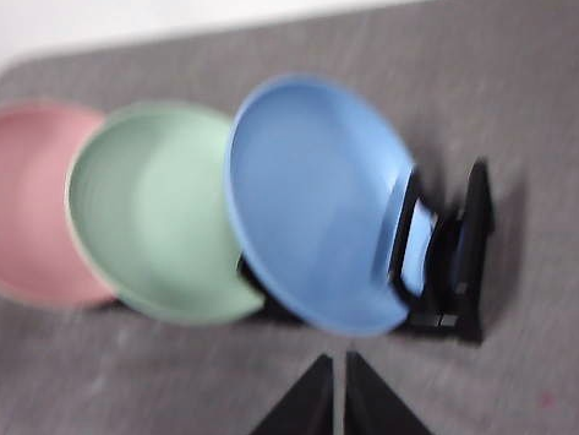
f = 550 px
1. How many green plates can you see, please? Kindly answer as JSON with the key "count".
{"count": 1}
2. The blue plate near column 316, row 199 is how far from the camera?
Roughly 0.423 m.
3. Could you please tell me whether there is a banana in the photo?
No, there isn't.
4. What is the depth value of the surface at column 454, row 139?
Roughly 0.533 m.
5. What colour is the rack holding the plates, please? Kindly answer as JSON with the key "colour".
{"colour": "black"}
